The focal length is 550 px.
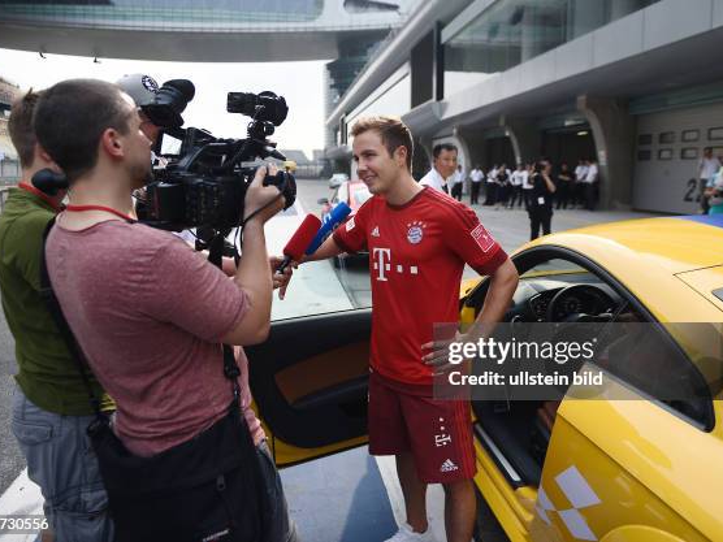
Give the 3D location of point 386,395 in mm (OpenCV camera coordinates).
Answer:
(99, 488, 2158)

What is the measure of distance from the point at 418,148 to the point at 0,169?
3301 cm

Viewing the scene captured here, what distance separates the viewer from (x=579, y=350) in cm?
262

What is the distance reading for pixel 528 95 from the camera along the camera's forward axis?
19376 mm

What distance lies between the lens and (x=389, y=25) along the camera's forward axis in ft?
240

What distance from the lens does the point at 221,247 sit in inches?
58.3

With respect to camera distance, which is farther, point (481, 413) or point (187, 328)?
point (481, 413)

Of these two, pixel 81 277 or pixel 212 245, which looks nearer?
pixel 81 277

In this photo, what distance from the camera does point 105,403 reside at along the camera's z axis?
1691 mm

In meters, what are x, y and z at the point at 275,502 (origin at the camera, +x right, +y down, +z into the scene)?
(-0.24, 0.63, 1.51)

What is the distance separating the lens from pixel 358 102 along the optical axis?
69814 mm

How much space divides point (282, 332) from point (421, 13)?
32.7 metres

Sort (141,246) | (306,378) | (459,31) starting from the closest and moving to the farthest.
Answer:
(141,246)
(306,378)
(459,31)

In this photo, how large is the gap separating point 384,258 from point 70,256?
116 cm

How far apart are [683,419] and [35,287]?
5.94ft

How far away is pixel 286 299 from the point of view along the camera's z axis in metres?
2.69

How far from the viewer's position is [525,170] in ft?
68.6

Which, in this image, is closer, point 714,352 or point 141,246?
point 141,246

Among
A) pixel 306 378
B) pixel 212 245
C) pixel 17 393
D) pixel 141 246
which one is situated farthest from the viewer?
pixel 306 378

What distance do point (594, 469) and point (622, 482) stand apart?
0.34 feet

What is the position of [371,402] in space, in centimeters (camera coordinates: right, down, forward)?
(4, 53, 223)

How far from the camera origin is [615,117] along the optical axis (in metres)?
18.4

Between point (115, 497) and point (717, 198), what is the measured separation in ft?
33.6
